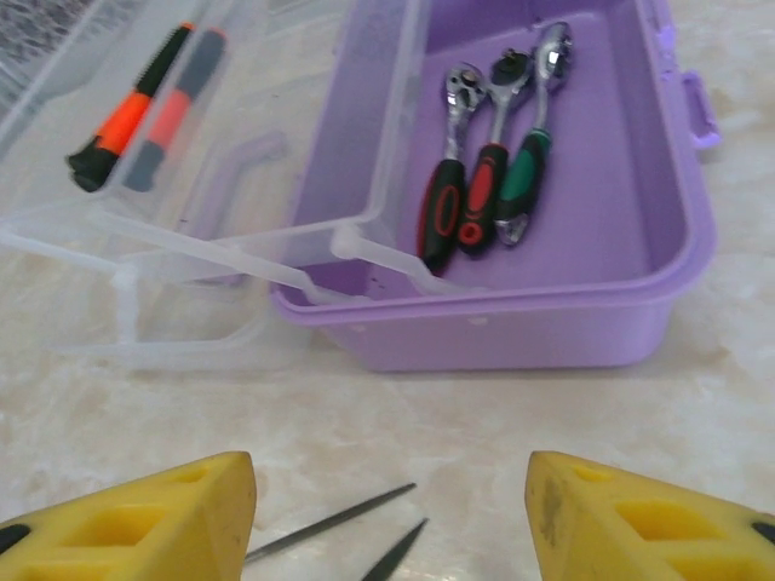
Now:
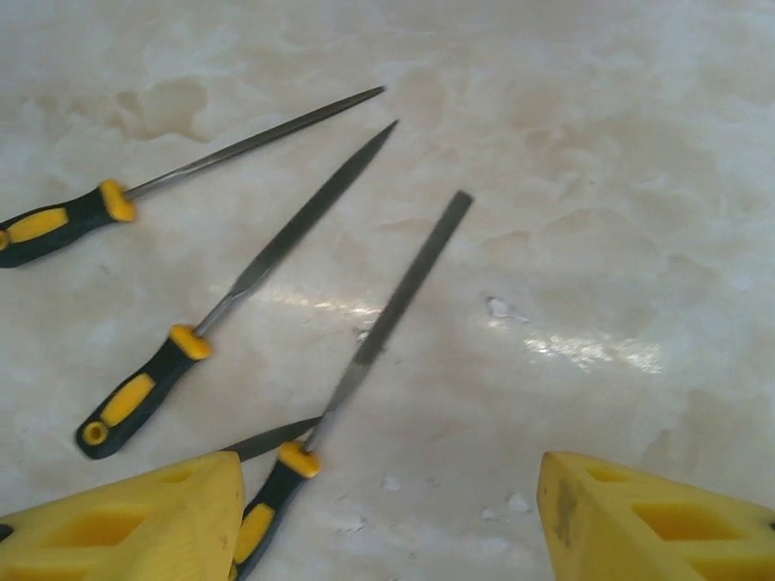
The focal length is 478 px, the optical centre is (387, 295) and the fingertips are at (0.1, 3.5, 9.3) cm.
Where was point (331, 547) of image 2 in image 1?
out of view
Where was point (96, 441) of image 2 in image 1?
out of view
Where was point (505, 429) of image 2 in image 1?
out of view
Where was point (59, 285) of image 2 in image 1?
out of view
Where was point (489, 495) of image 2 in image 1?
out of view
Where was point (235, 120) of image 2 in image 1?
[288, 510]
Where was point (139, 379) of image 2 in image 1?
out of view
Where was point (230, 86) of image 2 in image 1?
[288, 477]
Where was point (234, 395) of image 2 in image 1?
out of view
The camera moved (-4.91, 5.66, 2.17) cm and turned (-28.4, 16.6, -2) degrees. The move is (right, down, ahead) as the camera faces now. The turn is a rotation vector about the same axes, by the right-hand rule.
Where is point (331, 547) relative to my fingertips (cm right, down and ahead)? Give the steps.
Match in image 1: out of view, so can't triangulate
Estimated depth: about 17.9 cm
Right of the camera = (x - centre x) * depth / focal length = (331 - 387) * 17.9 / 478 = -2.1 cm
Down from the camera = (y - centre y) * depth / focal length = (547 - 295) * 17.9 / 478 = 9.4 cm
From the fingertips = (right, down, depth) - fingertips = (-2.1, 9.4, 17.9) - (0.1, 3.5, 9.3) = (-2.2, 5.9, 8.6) cm
If I closed now, would that point be between the fingertips? no
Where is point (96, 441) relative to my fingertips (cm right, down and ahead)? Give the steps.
Match in image 1: out of view, so can't triangulate
Estimated depth: about 17.5 cm
Right of the camera: about -10.8 cm
Down from the camera: about 5.4 cm
From the fingertips = (right, down, depth) - fingertips = (-10.8, 5.4, 17.5) - (0.1, 3.5, 9.3) = (-10.9, 1.9, 8.2) cm
If I closed now, would that point be between the fingertips? no
